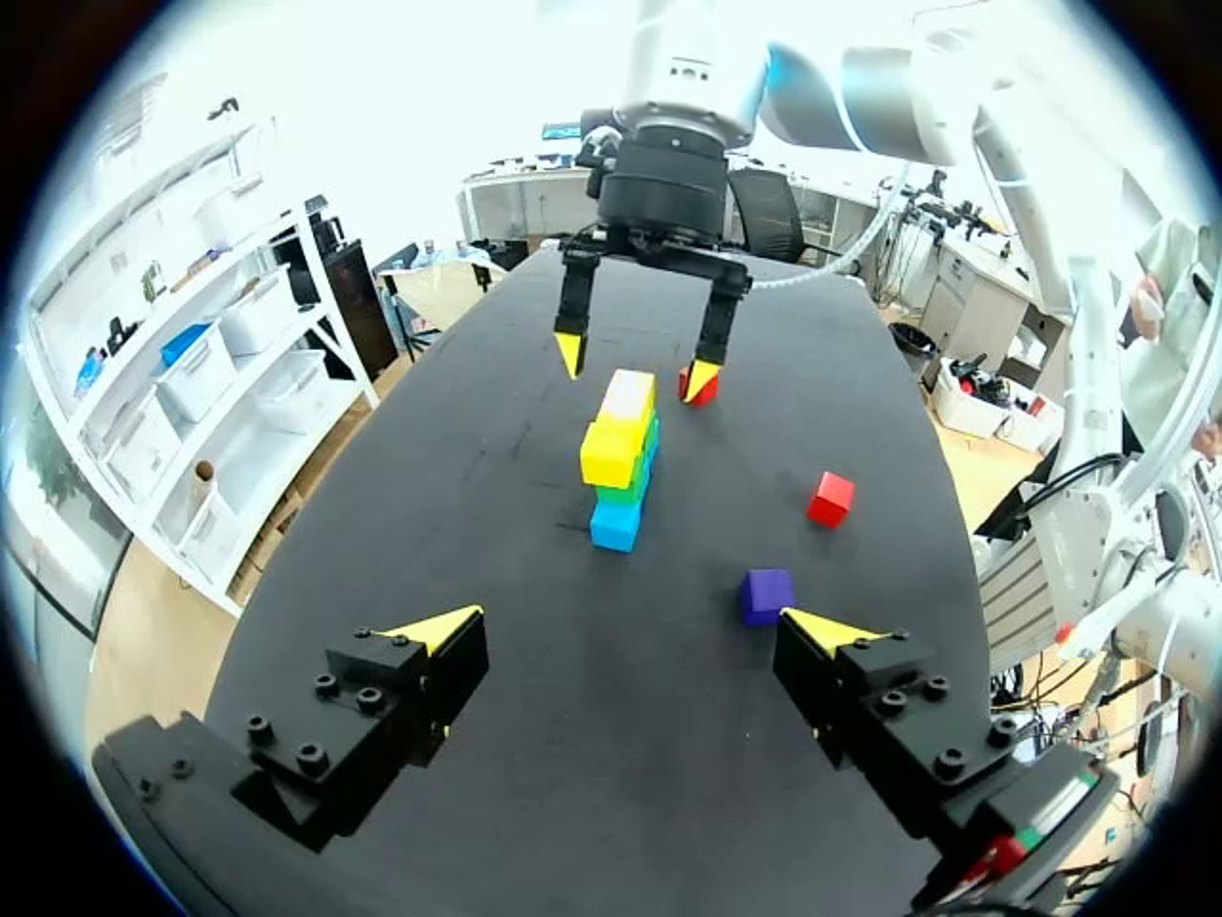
1. Between the red cube located at (829, 507) and the yellow cube located at (608, 457), which would max() with key set to pixel x return, the yellow cube located at (608, 457) or the red cube located at (829, 507)?
the red cube
2. If the arm carries something sideways from the red cube located at (829, 507) to the blue cube located at (617, 520), which direction does it move across the picture, right or left?
left
